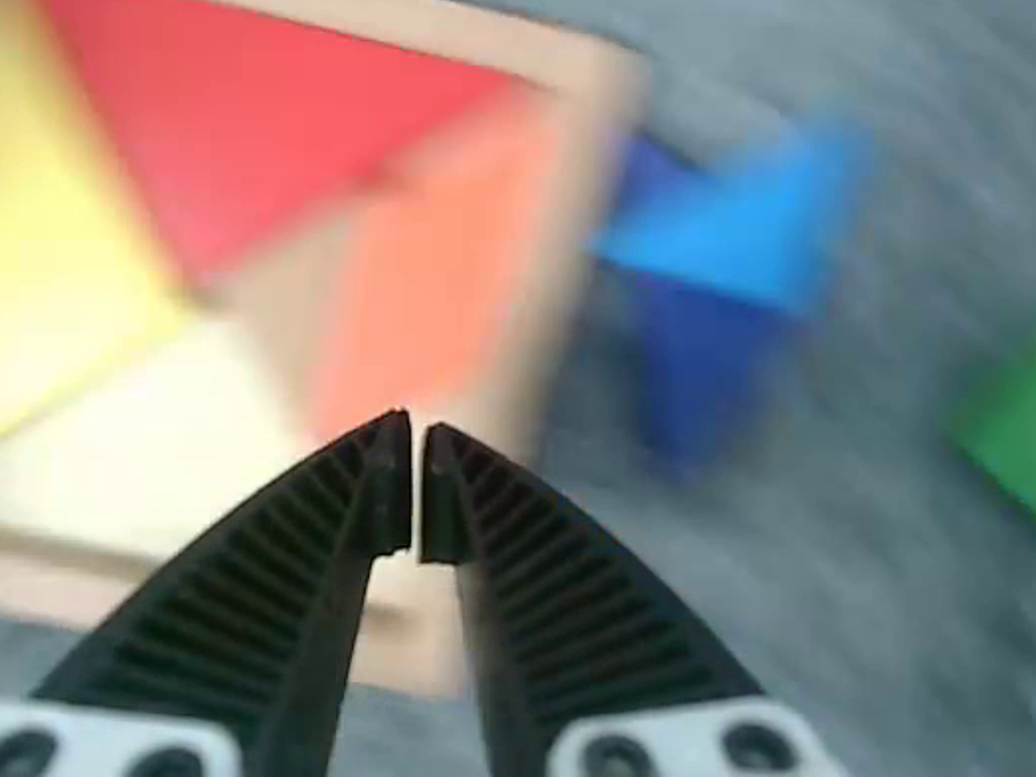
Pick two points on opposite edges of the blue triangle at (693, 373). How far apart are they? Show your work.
True size: about 3.3 cm
Edges: (666, 466), (716, 296)
Apparent size = sqrt((716 - 666)^2 + (466 - 296)^2) = 177 px
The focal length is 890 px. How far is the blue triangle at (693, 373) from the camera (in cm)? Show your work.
Distance = focal length * true size / apparent size = 890 * 3.3 / 177 = 16.6 cm
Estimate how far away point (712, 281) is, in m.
0.157
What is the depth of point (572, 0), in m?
0.162
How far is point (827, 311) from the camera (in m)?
0.164
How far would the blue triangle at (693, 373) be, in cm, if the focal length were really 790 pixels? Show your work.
Distance = focal length * true size / apparent size = 790 * 3.3 / 177 = 14.7 cm
